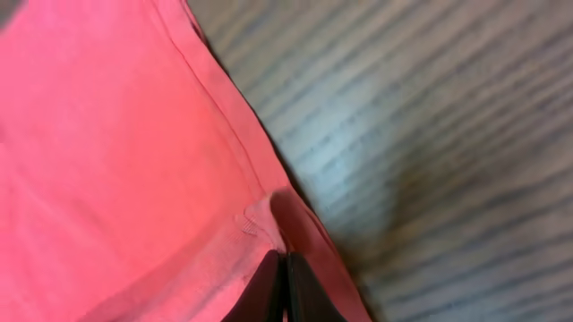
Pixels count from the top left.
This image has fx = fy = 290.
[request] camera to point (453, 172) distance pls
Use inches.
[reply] Roughly 4.3 in from the viewpoint.
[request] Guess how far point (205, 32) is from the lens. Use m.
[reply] Looks like 0.142 m.
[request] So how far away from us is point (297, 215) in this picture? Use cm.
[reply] It's 12.7 cm away.
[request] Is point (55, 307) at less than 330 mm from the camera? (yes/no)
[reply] Yes.
